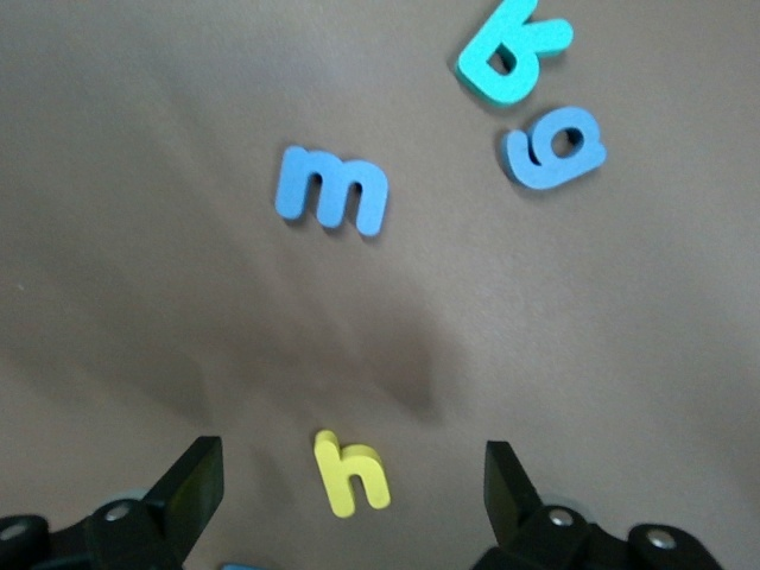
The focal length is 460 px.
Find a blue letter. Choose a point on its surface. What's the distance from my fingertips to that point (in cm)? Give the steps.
Where the fingertips would meet: pixel (354, 464), depth ≈ 16.4 cm
Blue letter: pixel (302, 163), depth ≈ 15.3 cm
Ahead = object depth − fingertip depth = 15.3 − 16.4 = -1.1 cm
Right of the fingertips ≈ -1.7 cm
Down from the fingertips ≈ -10.5 cm
Distance = √(ahead² + right² + down²) = √((-1.1)² + (-1.7)² + (-10.5)²) = 10.7 cm
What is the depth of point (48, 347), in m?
0.167
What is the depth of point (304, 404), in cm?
17.7
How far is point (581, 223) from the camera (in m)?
0.170
